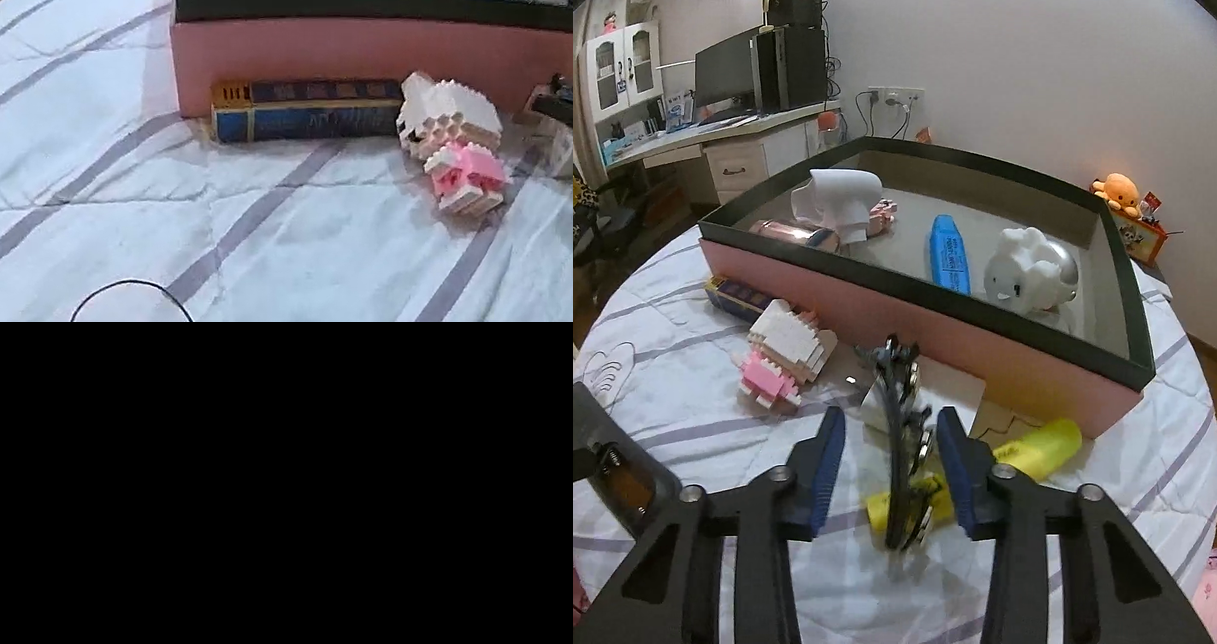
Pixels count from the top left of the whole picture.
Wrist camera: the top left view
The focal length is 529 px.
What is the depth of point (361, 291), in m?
0.166
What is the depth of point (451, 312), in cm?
16.2
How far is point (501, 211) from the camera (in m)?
0.188
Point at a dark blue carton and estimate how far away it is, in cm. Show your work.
Location: (307, 109)
Endpoints: (305, 81), (306, 140)
Span in the image = sqrt((306 - 305)**2 + (140 - 81)**2) = 59 px
Physical span ~ 2.3 cm
Distance = focal length * physical span / span in the image = 529 * 2.3 / 59 = 20.6 cm
